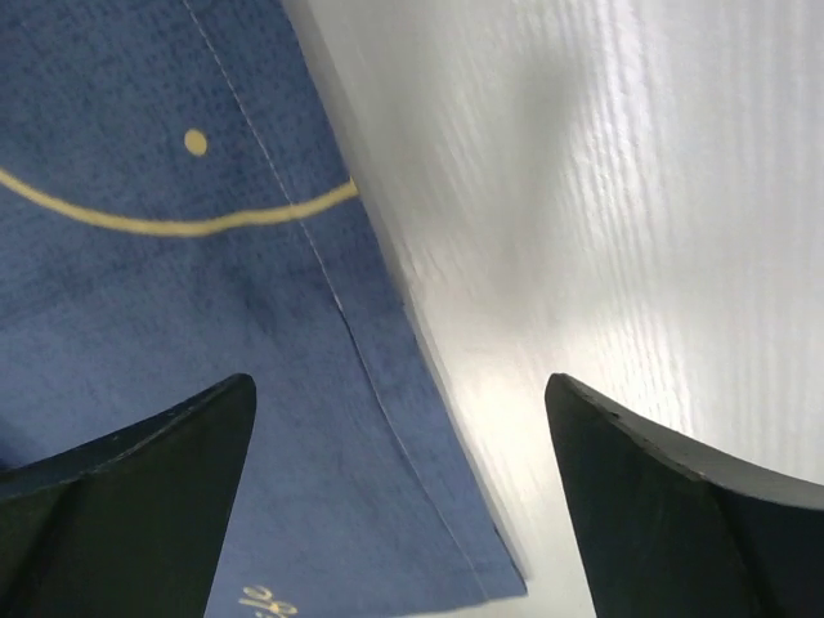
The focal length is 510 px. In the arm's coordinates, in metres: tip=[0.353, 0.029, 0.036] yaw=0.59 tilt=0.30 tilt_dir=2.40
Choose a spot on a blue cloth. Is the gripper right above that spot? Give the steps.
Blue cloth: pixel (152, 115)
Going straight down, the gripper lands at: (403, 347)
Gap right in the image ≈ -0.062 m
Gap up in the image ≈ 0.071 m
Image right, in the arm's axes = (cos(yaw), sin(yaw)) = (cos(0.59), sin(0.59)) = (0.831, 0.556)
Image up, in the arm's axes = (-sin(yaw), cos(yaw)) = (-0.556, 0.831)
Move = gap right * image right + gap up * image up = -0.062 * (0.831, 0.556) + 0.071 * (-0.556, 0.831) = (-0.091, 0.025) m
Target = tip + move = (0.353, 0.029) + (-0.091, 0.025) = (0.262, 0.054) m
Distance to move = sqrt((-0.091)^2 + 0.025^2) = 0.094 m
Lined up (within 0.02 m)? 0.094 >= 0.02, so no
